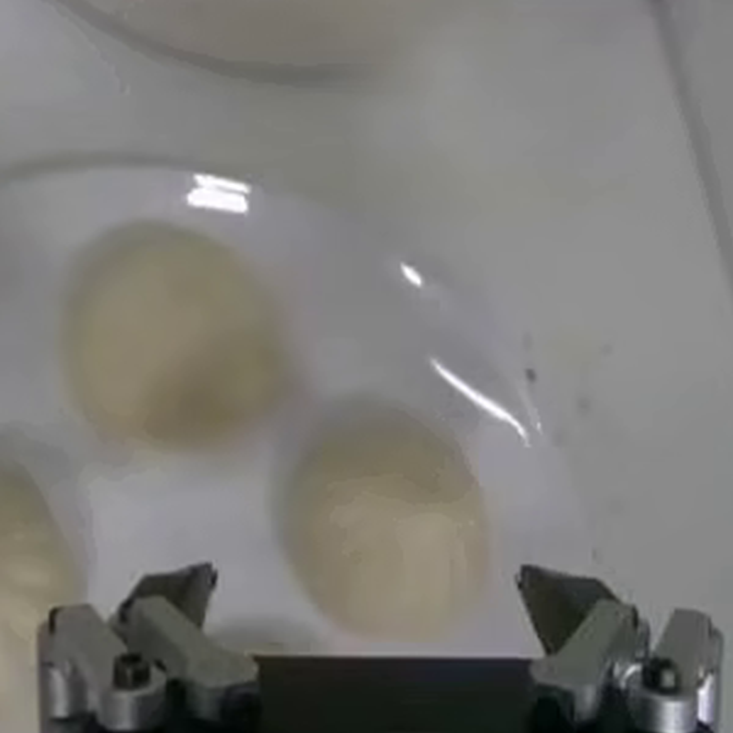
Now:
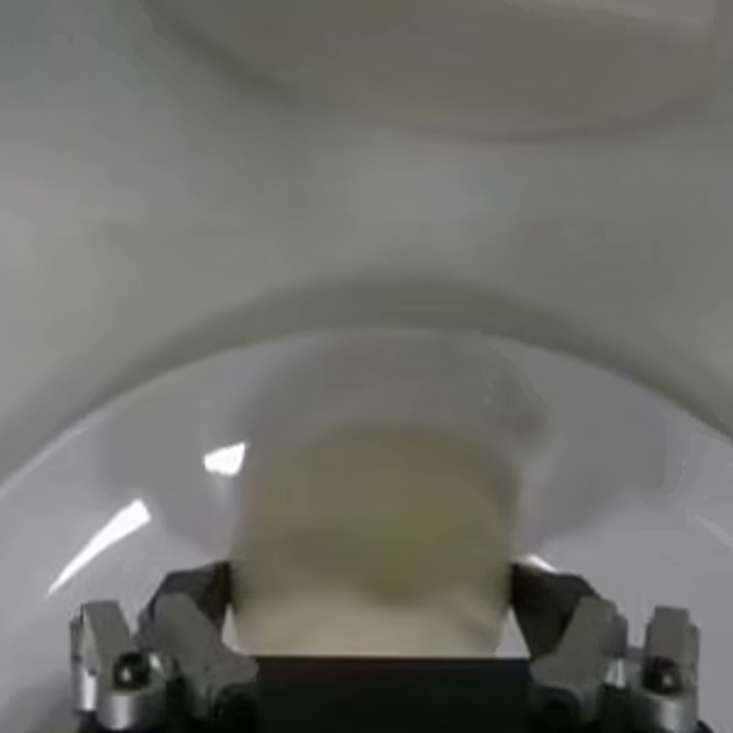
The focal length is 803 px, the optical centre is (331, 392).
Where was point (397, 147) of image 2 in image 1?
[195, 17]
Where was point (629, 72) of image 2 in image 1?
out of view
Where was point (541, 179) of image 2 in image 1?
[304, 56]
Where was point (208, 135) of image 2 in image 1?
out of view
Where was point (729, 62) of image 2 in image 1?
out of view
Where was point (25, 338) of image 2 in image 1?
out of view
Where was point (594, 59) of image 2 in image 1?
out of view
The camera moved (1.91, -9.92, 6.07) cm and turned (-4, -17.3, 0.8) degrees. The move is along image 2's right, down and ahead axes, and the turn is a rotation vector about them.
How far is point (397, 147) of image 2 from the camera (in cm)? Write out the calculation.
Match in image 1: (195, 17)
Lens distortion: small
Without the rotation = (195, 17) rotated by (4, 17.3, -0.8) degrees = (433, -51)
Disparity in y = -51 - 147 = -198 px
Pixels from centre = -51 - 392 = -443 px
Depth = (focal length * move down - pixels from centre * move ahead) / disparity = (803 * (-9.92) - (-443) * 6.07) / (-198) = (-7965.76 - (-2689.01)) / (-198) = -5276.75 / (-198) = 26.7 cm
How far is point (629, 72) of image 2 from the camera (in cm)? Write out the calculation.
Match in image 1: out of view, so can't triangulate
Estimated depth ~ 26.6 cm
